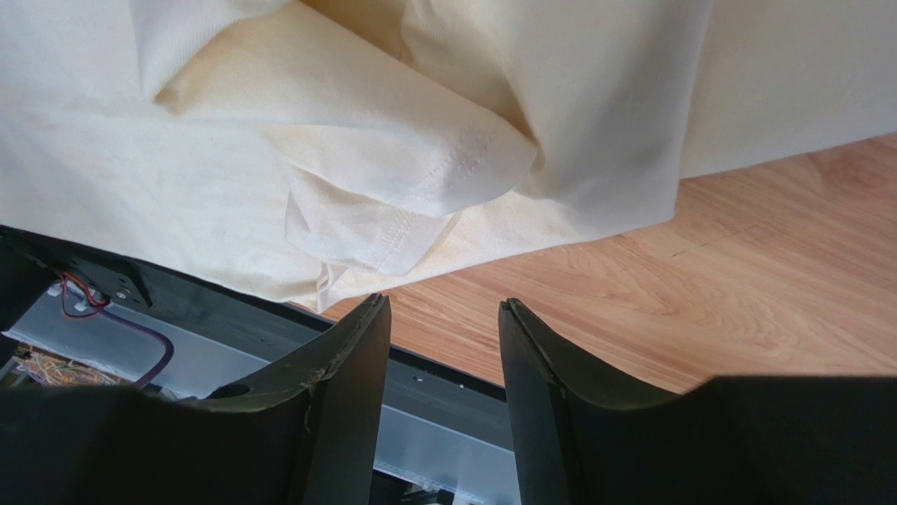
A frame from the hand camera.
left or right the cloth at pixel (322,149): Left.
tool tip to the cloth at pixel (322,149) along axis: 0.03 m.
